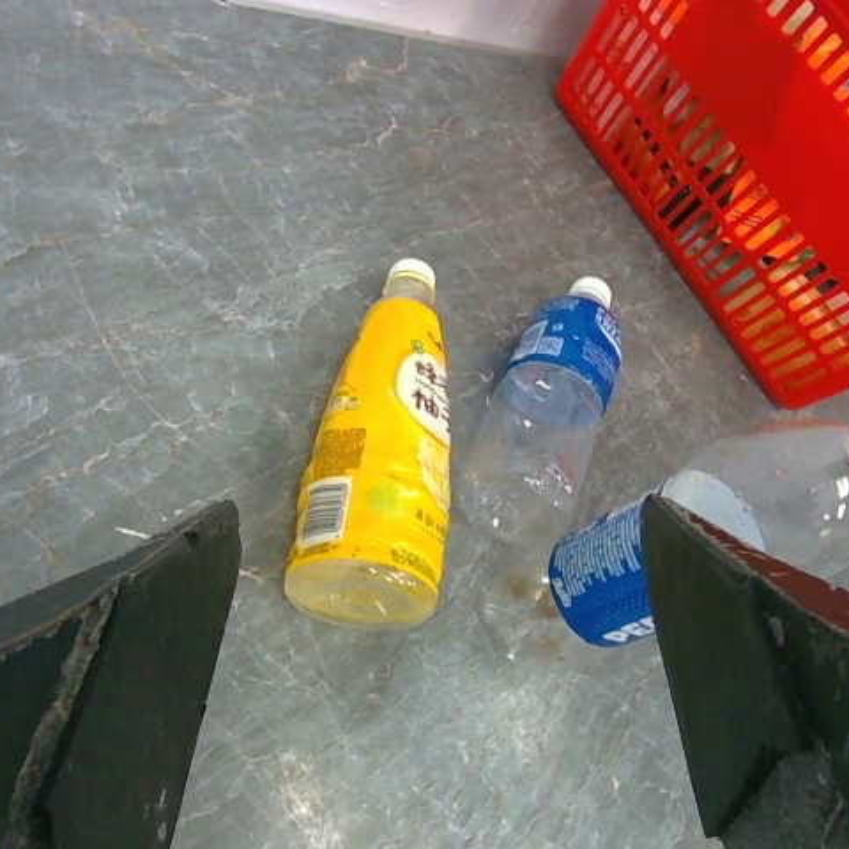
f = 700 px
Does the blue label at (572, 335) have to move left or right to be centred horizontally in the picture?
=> Left.
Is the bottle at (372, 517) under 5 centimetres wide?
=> No.
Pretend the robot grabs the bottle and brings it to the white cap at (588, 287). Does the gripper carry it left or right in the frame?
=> Right.
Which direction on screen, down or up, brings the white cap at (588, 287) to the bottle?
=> Down.
